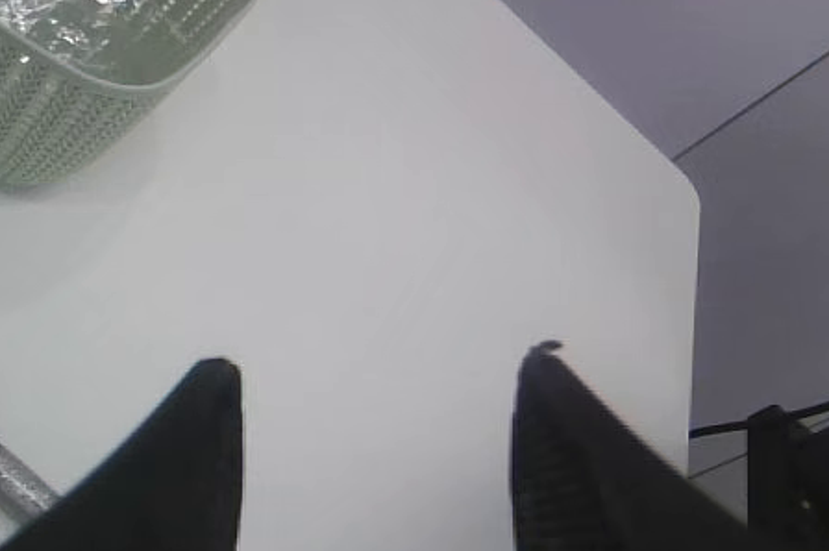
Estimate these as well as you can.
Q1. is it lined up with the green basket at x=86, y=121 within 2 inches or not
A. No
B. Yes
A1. A

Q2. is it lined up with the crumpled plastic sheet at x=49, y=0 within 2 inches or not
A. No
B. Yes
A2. A

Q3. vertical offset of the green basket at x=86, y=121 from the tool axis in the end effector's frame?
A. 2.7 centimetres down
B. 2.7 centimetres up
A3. A

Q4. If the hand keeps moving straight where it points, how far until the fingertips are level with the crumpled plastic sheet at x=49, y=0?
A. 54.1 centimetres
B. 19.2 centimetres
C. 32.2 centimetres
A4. C

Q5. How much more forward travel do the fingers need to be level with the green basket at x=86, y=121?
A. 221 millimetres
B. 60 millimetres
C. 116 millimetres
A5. A

